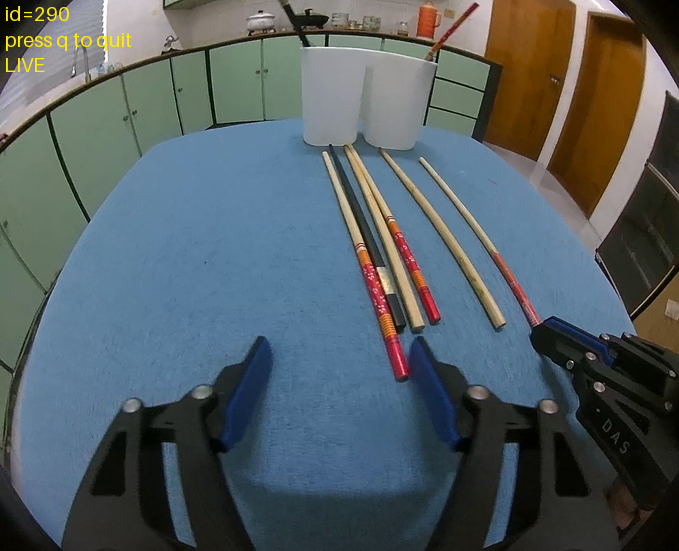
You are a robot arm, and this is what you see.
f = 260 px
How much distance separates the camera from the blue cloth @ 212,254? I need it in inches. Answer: About 6.3 in from the camera.
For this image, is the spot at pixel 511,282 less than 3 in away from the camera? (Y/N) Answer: N
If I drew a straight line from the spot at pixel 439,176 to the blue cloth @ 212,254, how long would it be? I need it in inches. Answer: The distance is about 8.7 in.
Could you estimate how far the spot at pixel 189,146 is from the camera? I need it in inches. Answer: Depth: 11.4 in.
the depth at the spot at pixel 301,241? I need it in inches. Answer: 6.7 in.
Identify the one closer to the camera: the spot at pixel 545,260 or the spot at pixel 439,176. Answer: That would be the spot at pixel 545,260.
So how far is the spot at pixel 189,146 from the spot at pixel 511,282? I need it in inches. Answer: Roughly 16.0 in.
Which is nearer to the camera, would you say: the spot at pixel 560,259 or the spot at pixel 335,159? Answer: The spot at pixel 560,259, it seems.
